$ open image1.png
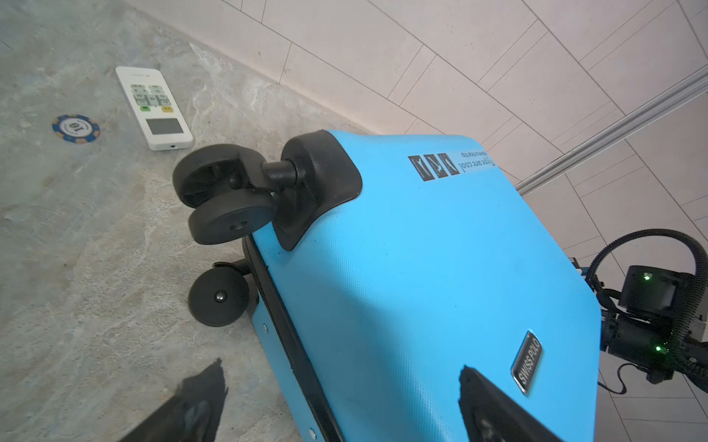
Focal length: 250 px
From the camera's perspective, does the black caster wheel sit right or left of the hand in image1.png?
Left.
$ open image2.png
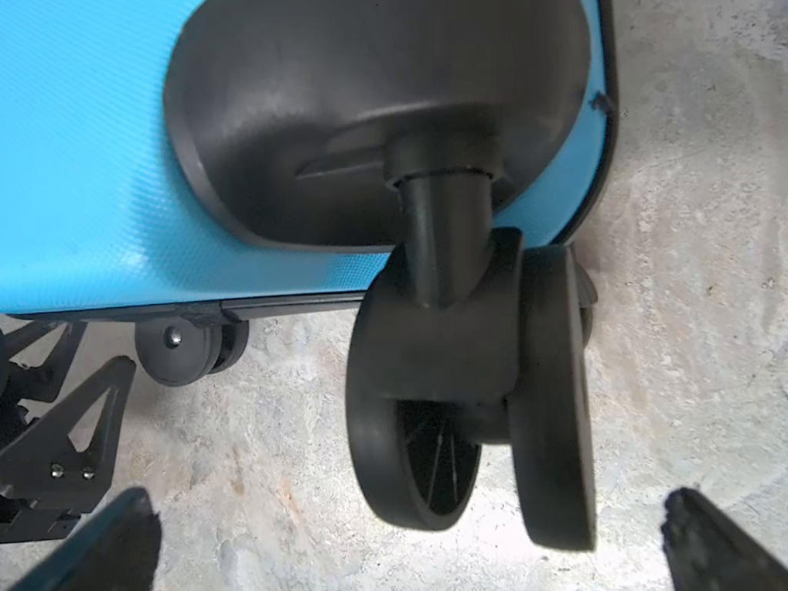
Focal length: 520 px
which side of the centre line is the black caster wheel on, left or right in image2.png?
Right.
